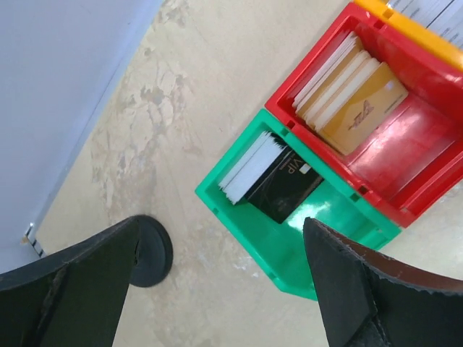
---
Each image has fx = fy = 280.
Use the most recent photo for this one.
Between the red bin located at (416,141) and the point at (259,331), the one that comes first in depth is the red bin located at (416,141).
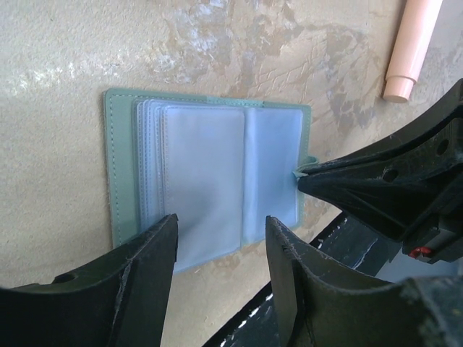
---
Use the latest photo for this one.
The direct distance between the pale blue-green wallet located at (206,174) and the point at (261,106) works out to seven centimetres.
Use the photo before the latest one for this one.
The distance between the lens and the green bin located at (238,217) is thirty-one centimetres.
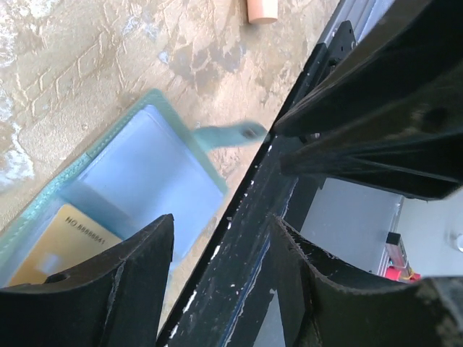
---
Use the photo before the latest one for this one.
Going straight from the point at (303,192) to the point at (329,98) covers nine centimetres.
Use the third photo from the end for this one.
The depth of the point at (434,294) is five centimetres.
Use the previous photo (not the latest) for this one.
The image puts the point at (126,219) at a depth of fifteen centimetres.
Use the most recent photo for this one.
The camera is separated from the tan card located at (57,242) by fourteen centimetres.
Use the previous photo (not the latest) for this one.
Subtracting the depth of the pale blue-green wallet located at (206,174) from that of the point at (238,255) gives four centimetres.
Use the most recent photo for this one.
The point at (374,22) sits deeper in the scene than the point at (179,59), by twenty-eight centimetres.
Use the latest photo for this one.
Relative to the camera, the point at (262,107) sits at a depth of twenty-seven centimetres.
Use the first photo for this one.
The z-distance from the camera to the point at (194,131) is forty centimetres.
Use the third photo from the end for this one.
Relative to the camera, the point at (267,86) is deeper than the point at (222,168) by five centimetres.
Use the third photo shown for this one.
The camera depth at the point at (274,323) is thirty-one centimetres.
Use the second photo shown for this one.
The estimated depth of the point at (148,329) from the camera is ten centimetres.
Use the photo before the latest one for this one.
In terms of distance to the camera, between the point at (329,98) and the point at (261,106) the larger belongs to the point at (329,98).
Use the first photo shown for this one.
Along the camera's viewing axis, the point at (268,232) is thirty-three centimetres out.
